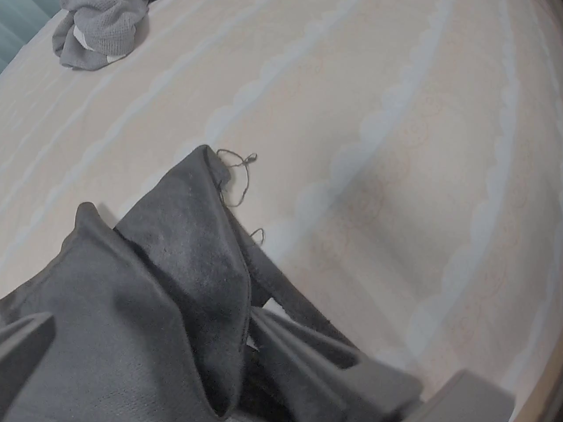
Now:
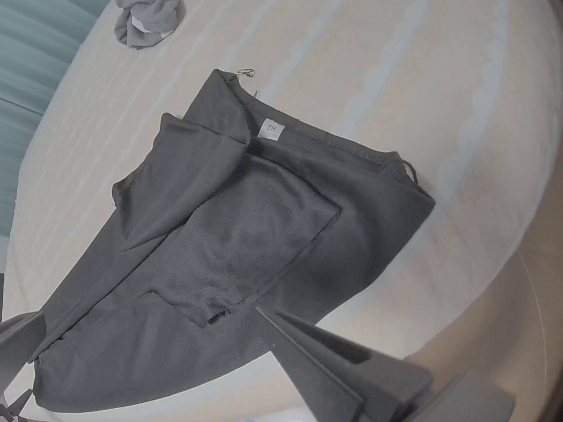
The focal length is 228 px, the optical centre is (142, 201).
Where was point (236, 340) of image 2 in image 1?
out of view
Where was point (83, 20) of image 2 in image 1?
[34, 19]
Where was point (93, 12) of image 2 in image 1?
[48, 12]
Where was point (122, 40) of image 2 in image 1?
[58, 53]
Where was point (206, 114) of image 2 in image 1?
[155, 245]
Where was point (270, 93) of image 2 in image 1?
[284, 240]
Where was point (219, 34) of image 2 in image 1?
[196, 82]
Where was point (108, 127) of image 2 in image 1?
[13, 176]
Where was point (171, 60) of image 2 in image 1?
[112, 101]
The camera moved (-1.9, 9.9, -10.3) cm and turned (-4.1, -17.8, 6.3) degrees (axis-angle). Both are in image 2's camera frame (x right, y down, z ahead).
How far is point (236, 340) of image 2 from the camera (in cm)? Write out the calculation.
Match in image 1: out of view, so can't triangulate
Estimated depth ≈ 13.7 cm
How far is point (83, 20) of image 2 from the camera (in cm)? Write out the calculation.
Match in image 1: (34, 19)
Lens distortion: too large to triangulate
Estimated depth ≈ 116.5 cm
